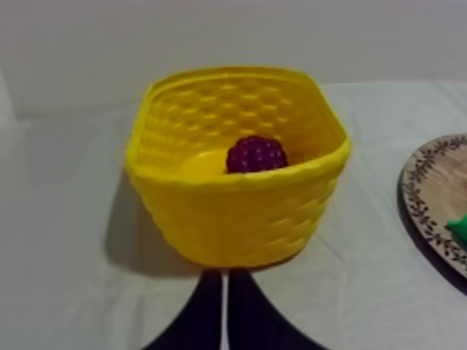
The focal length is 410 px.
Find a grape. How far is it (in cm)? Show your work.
Position in the image: (257, 153)
Edge pixels: (227, 157), (283, 149)
Size in the image = sqrt((283 - 227)**2 + (157 - 149)**2) = 57 px
Physical size ~ 6.3 cm
Depth = focal length * physical size / size in the image = 410 * 6.3 / 57 = 45.3 cm
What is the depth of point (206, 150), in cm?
52.2
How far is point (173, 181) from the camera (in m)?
0.296
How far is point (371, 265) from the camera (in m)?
0.360
